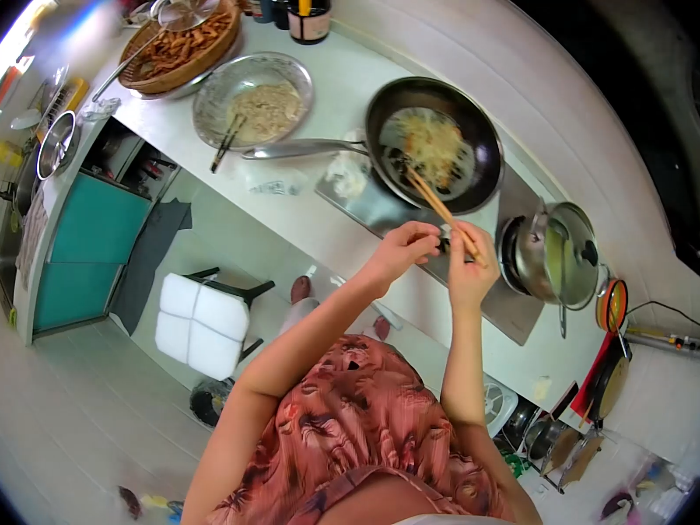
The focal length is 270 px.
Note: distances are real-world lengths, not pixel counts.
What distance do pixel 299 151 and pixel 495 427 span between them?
1.620 m

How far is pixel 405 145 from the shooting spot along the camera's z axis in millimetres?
528

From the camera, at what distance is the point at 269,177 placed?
0.558 meters

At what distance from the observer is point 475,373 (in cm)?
35.0

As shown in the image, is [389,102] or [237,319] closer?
[389,102]

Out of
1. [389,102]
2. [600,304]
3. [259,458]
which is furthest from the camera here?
[600,304]

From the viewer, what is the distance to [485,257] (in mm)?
310

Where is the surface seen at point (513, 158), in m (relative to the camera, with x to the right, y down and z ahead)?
(0.488, -0.311, 0.649)

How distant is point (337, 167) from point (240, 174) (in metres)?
0.222

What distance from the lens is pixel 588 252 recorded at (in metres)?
0.400

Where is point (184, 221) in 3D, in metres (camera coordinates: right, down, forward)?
(-0.883, -0.221, 1.228)

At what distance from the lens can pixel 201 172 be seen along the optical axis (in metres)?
0.551

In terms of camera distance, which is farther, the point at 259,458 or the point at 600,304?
the point at 600,304

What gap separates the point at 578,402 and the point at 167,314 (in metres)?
1.694

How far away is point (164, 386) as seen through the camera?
1.185 m

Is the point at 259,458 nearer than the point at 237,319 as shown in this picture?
Yes

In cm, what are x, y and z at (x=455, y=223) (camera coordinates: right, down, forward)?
(14.3, -5.4, 34.5)

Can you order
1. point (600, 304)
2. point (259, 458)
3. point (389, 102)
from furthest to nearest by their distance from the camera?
point (600, 304) > point (389, 102) > point (259, 458)

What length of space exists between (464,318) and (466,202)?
0.990ft

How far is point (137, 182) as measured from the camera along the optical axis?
1059 mm

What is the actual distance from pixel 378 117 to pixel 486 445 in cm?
60.2

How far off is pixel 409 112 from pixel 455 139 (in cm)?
12.2

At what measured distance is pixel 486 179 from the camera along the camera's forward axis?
1.727ft
